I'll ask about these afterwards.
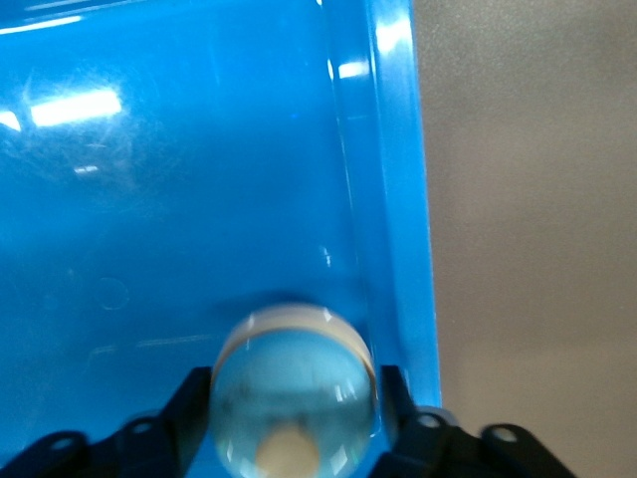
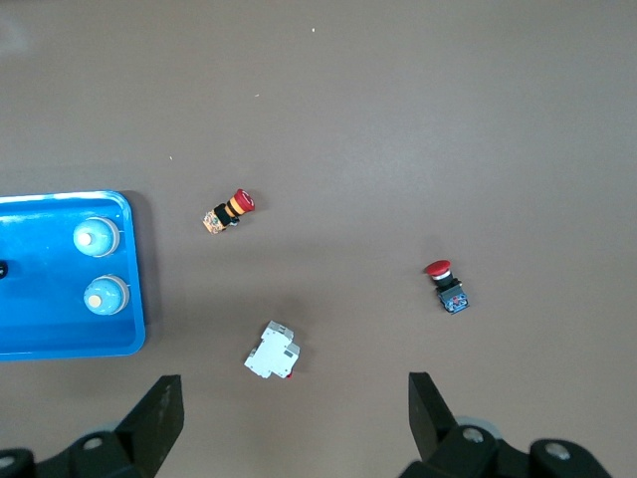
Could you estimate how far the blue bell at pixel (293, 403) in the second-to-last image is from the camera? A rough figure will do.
12 cm
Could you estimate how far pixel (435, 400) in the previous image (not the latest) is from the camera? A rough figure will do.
16 cm
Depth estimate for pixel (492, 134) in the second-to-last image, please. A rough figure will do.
15 cm
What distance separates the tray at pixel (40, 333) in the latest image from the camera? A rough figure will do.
64 cm
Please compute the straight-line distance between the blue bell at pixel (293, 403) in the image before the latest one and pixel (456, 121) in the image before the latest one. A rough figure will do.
12 cm
